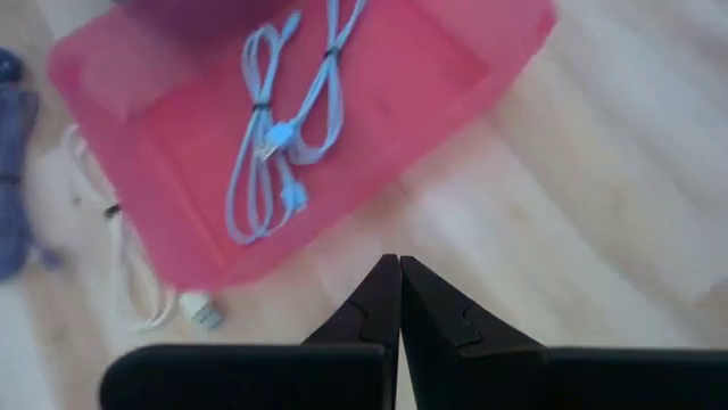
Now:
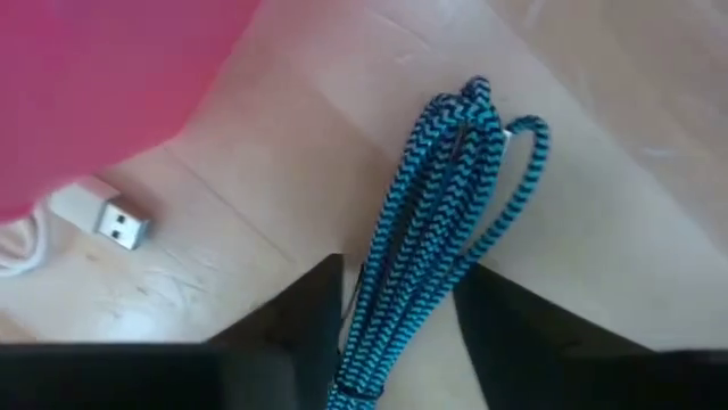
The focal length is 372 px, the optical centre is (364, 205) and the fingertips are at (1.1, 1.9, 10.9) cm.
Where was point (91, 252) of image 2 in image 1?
[180, 328]
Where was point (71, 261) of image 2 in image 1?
[166, 330]
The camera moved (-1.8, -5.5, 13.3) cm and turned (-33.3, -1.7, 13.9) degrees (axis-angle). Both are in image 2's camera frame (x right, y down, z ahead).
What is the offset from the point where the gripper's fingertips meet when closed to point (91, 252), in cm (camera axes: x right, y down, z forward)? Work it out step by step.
Same point in image 1: (180, 328)
Lens distortion: small
Corrected for the turn = (180, 328) rotated by (33.3, 1.7, -13.9) degrees = (209, 145)
Disparity in x = 209 − 91 = 118 px
Pixels from centre = 209 − 364 = -155 px
Depth = (focal length × move right − pixels from centre × move ahead) / disparity = (372 × (-1.8) − (-155) × 13.3) / 118 = (-669.6 − (-2061.5)) / 118 = 1391.9 / 118 = 11.8 cm
Right of the camera = (x − centre x) × depth / focal length = (91 − 364) × 11.8 / 372 = -8.7 cm
Down from the camera = (y − centre y) × depth / focal length = (252 − 205) × 11.8 / 372 = 1.5 cm
Offset = (right, down, depth) − fingertips = (-8.7, 1.5, 11.8) − (1.1, 1.9, 10.9) = (-9.8, -0.4, 0.9) cm
If I closed now, would that point be between the fingertips? no
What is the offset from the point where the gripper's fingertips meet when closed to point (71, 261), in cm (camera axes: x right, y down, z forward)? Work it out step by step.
Same point in image 1: (166, 330)
Lens distortion: small
Corrected for the turn = (166, 330) rotated by (33.3, 1.7, -13.9) degrees = (198, 150)
Disparity in x = 198 − 71 = 127 px
Pixels from centre = 198 − 364 = -166 px
Depth = (focal length × move right − pixels from centre × move ahead) / disparity = (372 × (-1.8) − (-166) × 13.3) / 127 = (-669.6 − (-2207.8)) / 127 = 1538.2 / 127 = 12.1 cm
Right of the camera ≈ -9.7 cm
Down from the camera ≈ 1.8 cm
Offset = (right, down, depth) − fingertips = (-9.7, 1.8, 12.1) − (1.1, 1.9, 10.9) = (-10.8, -0.1, 1.2) cm
If I closed now, would that point be between the fingertips? no
